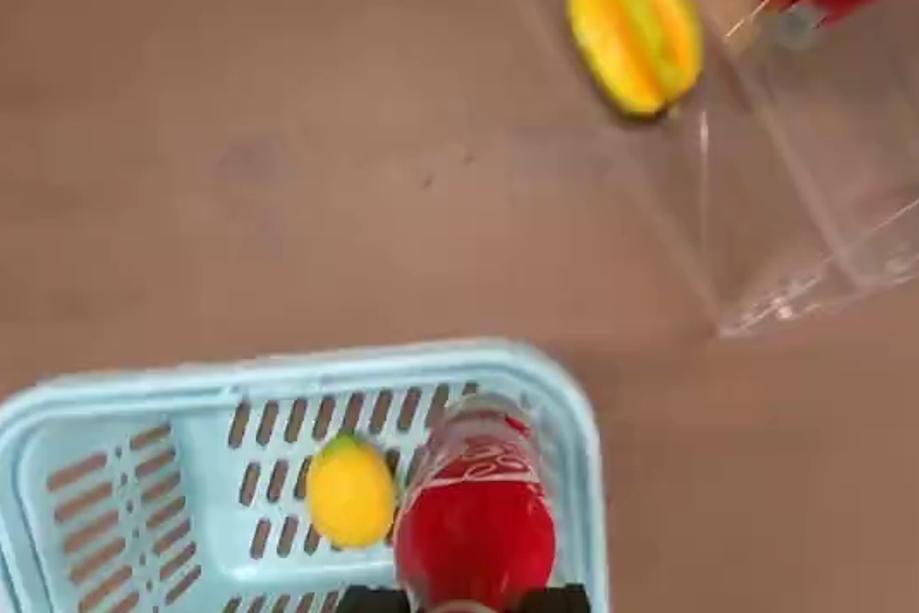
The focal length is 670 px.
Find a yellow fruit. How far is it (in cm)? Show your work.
Pixel: (349, 485)
Opposite edges: (351, 435), (351, 546)
Size in pixels = 546 - 435 = 111 px
Physical size ≈ 8.1 cm
Depth = focal length * physical size / size in pixels = 670 * 8.1 / 111 = 48.9 cm
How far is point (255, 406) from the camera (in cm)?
50.8
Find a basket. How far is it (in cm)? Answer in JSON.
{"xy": [157, 564], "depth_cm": 45.8}
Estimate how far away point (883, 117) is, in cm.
47.6
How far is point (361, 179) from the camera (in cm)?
47.5
